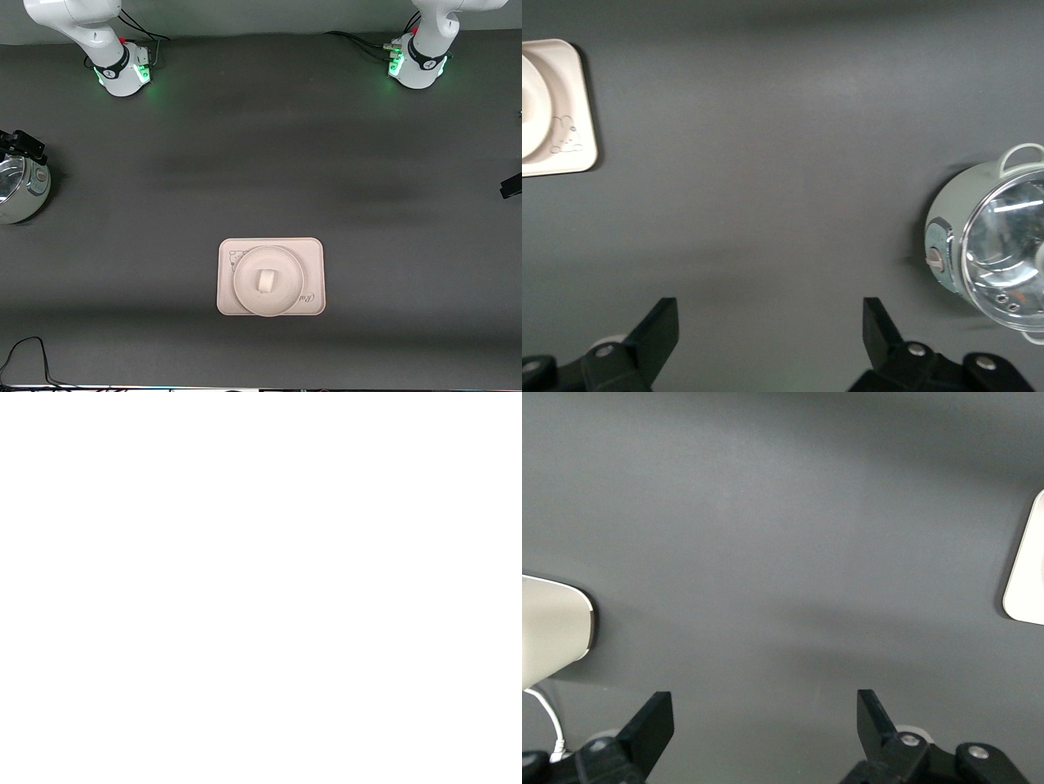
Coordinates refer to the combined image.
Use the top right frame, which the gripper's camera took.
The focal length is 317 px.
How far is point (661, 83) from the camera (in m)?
0.55
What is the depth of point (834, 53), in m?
0.53
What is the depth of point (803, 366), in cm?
63.0
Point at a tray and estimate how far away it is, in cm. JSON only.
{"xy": [579, 122], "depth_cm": 55.8}
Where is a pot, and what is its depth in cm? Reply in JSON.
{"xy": [991, 253], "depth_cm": 53.1}
